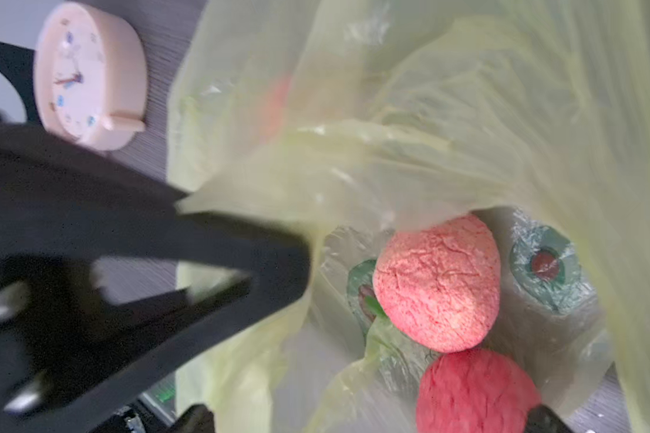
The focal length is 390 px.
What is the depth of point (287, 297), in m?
0.10
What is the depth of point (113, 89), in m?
0.34
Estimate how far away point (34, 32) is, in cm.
46.9
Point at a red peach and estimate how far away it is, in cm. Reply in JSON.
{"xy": [473, 416], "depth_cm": 16.8}
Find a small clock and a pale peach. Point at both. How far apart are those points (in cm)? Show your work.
Small clock: at (90, 77), depth ≈ 34.9 cm
Pale peach: at (438, 284), depth ≈ 17.2 cm
Offset across the image ≈ 31.2 cm
Depth offset = 34.9 − 17.2 = 17.7 cm
Total distance = √(offset across the image² + depth offset²) = √(31.2² + 17.7²) = 35.9 cm
